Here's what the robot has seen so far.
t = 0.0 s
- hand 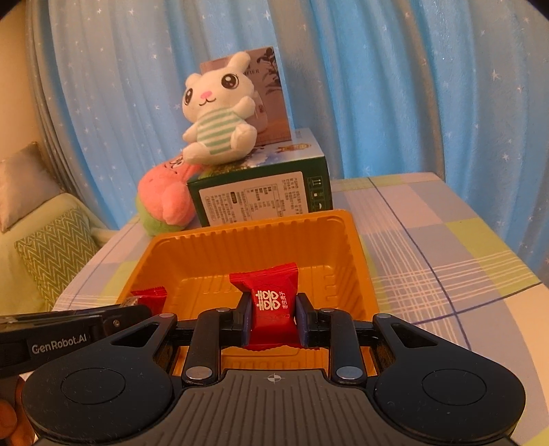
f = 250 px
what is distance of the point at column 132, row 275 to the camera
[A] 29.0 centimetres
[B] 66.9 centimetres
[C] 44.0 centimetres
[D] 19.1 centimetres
A
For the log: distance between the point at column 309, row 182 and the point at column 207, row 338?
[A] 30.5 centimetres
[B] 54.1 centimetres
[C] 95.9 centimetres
A
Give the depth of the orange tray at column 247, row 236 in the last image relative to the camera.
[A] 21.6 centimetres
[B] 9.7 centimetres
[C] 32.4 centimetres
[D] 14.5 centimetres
C
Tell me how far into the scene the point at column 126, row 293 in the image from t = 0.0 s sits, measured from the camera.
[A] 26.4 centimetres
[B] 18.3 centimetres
A
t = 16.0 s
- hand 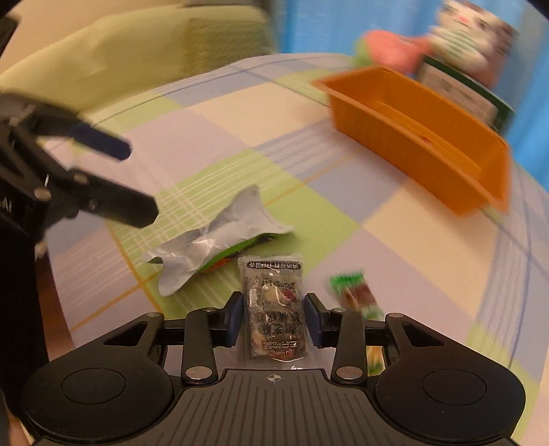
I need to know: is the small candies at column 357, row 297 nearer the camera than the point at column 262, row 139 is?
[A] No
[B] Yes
B
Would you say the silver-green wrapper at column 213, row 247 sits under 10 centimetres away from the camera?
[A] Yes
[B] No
B
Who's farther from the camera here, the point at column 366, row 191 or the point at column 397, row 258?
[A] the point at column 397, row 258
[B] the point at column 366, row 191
B
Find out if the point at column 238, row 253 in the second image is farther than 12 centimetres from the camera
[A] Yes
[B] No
A
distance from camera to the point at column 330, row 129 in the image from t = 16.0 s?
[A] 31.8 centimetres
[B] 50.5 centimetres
A
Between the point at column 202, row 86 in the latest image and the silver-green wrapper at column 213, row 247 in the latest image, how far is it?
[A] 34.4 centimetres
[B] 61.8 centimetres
A
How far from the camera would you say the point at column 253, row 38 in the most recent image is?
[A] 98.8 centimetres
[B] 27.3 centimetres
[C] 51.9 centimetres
A
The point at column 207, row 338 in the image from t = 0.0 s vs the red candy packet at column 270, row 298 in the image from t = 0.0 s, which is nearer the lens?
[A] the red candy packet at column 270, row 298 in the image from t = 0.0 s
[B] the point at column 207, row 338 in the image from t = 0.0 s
B
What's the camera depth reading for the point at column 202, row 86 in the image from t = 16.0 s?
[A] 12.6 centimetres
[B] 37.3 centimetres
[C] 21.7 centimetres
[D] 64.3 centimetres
B
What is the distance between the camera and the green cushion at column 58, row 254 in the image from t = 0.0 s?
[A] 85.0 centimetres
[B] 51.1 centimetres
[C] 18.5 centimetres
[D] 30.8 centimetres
A
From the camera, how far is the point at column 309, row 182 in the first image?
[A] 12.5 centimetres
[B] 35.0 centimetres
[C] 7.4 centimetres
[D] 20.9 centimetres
B
